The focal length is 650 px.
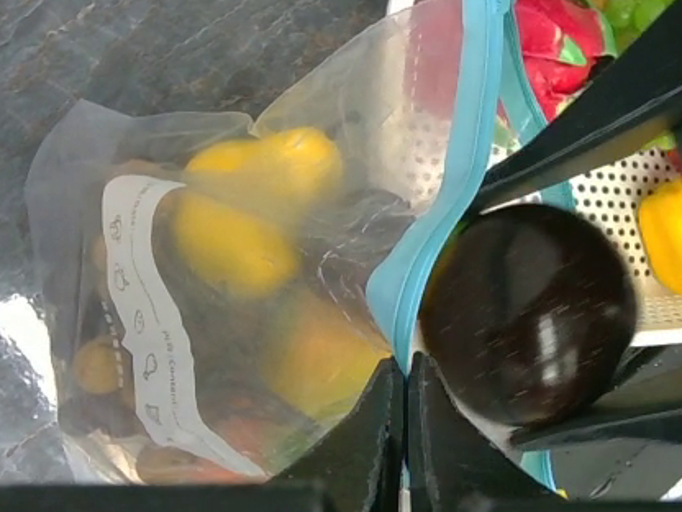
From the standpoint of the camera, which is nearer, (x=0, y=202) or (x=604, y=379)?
(x=604, y=379)

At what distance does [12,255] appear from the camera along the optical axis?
35.1cm

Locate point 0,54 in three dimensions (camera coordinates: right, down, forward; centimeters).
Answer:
(-17.0, -10.1, 34.8)

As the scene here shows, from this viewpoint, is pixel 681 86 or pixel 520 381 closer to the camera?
pixel 681 86

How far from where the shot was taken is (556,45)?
13.36 inches

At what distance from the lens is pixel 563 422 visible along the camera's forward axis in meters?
0.175

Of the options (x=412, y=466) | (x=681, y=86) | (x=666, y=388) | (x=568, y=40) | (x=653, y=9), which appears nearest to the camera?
(x=412, y=466)

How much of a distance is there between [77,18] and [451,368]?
292mm

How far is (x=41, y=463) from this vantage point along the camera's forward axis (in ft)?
1.170

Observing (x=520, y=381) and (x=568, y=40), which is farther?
(x=568, y=40)

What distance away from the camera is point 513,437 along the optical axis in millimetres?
184

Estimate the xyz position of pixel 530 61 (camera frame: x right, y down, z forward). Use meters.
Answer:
(0.102, -0.105, 0.342)

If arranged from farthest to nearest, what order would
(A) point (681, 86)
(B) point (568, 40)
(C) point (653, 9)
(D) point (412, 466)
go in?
(C) point (653, 9), (B) point (568, 40), (A) point (681, 86), (D) point (412, 466)

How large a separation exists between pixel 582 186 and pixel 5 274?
378 millimetres

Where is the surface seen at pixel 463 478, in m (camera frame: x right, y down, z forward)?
(0.016, 0.028, 0.080)

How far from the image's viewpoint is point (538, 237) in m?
0.173

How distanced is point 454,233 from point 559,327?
0.131 ft

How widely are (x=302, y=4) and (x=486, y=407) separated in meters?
0.302

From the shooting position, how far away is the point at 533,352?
16.6cm

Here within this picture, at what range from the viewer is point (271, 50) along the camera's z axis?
39.4 cm

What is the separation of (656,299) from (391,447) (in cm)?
44.9

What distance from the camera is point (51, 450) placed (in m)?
0.358

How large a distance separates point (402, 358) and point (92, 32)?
0.986 ft
